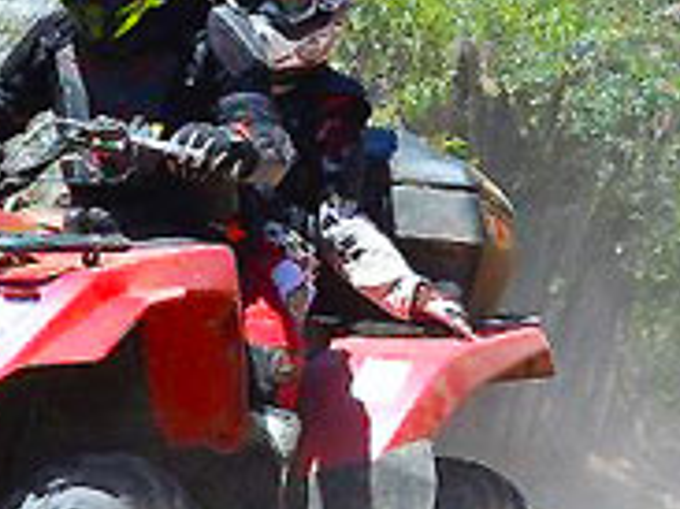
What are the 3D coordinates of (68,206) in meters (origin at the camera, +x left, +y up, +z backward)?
(0.63, 0.11, -9.18)

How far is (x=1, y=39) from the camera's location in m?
16.1

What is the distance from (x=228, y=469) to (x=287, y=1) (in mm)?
1848

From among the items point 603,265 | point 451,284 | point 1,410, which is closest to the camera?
point 1,410

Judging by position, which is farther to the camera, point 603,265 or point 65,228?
point 603,265

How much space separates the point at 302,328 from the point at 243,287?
190mm

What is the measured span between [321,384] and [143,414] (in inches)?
29.6

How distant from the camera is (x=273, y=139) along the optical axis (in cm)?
881

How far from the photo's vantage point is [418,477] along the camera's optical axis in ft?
30.0

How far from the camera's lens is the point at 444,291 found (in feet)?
32.5

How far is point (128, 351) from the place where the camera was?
8.52 m

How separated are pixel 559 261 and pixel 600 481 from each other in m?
1.48

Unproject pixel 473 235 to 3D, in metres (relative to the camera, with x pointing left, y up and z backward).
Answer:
(-0.34, 0.05, -10.12)

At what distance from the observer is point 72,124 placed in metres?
8.61

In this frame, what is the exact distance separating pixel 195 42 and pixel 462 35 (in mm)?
8747

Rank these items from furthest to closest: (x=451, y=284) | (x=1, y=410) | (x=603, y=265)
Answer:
(x=603, y=265) → (x=451, y=284) → (x=1, y=410)

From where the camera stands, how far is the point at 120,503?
8106 millimetres

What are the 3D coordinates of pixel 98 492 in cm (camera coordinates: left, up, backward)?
(50, -49, -810)

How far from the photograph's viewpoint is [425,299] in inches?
379

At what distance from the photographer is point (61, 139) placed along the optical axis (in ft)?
28.5

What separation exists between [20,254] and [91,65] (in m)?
0.98

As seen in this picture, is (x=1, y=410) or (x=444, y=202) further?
(x=444, y=202)

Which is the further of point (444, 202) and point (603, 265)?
point (603, 265)
